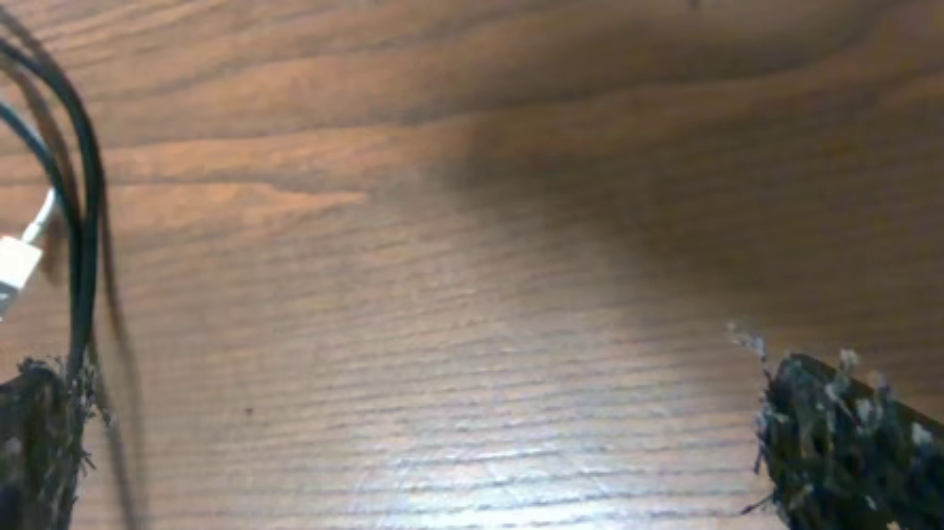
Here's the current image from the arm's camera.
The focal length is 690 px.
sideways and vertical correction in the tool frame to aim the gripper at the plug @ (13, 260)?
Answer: 5.6 inches to the left, 2.4 inches down
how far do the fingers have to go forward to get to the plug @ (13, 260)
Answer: 5.6 inches
